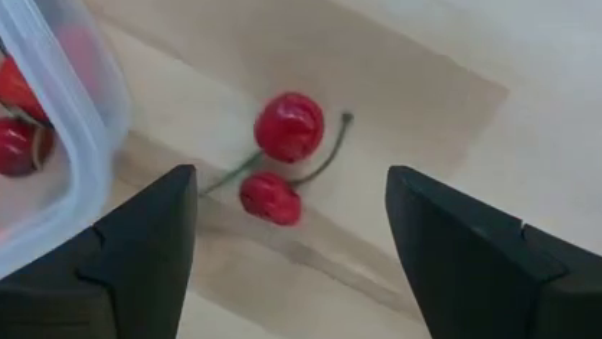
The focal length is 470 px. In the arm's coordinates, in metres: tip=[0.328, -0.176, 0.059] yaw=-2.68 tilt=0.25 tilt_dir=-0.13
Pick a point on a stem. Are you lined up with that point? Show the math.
Stem: at (301, 181)
Where the gripper would land: (323, 131)
Error right in the image ≈ -0.008 m
Error up in the image ≈ -0.024 m
Image right, in the arm's axes = (cos(yaw), sin(yaw)) = (cos(-2.68), sin(-2.68)) = (-0.895, -0.445)
Image up, in the arm's axes = (-sin(yaw), cos(yaw)) = (0.445, -0.895)
Move = error right * image right + error up * image up = -0.008 * (-0.895, -0.445) + (-0.024) * (0.445, -0.895) = (-0.004, 0.025) m
New position = tip + move = (0.328, -0.176) + (-0.004, 0.025) = (0.324, -0.151) m
Distance to move = sqrt((-0.004)^2 + 0.025^2) = 0.025 m
Lined up (within 0.02 m)? 0.025 >= 0.02, so no
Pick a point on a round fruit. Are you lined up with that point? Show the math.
Round fruit: at (288, 121)
Where the gripper would land: (323, 131)
Error right in the image ≈ -0.012 m
Error up in the image ≈ 0.004 m
Image right, in the arm's axes = (cos(yaw), sin(yaw)) = (cos(-2.68), sin(-2.68)) = (-0.895, -0.445)
Image up, in the arm's axes = (-sin(yaw), cos(yaw)) = (0.445, -0.895)
Move = error right * image right + error up * image up = -0.012 * (-0.895, -0.445) + 0.004 * (0.445, -0.895) = (0.013, 0.002) m
New position = tip + move = (0.328, -0.176) + (0.013, 0.002) = (0.341, -0.174) m
Distance to move = sqrt(0.013^2 + 0.002^2) = 0.013 m
Lined up (within 0.02 m)? 0.013 < 0.02, so yes
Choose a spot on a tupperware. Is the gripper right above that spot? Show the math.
Tupperware: at (36, 208)
Where the gripper would land: (323, 131)
Error right in the image ≈ -0.122 m
Error up in the image ≈ -0.045 m
Image right, in the arm's axes = (cos(yaw), sin(yaw)) = (cos(-2.68), sin(-2.68)) = (-0.895, -0.445)
Image up, in the arm's axes = (-sin(yaw), cos(yaw)) = (0.445, -0.895)
Move = error right * image right + error up * image up = -0.122 * (-0.895, -0.445) + (-0.045) * (0.445, -0.895) = (0.089, 0.095) m
New position = tip + move = (0.328, -0.176) + (0.089, 0.095) = (0.417, -0.081) m
Distance to move = sqrt(0.089^2 + 0.095^2) = 0.130 m
Lined up (within 0.02 m)? 0.130 >= 0.02, so no
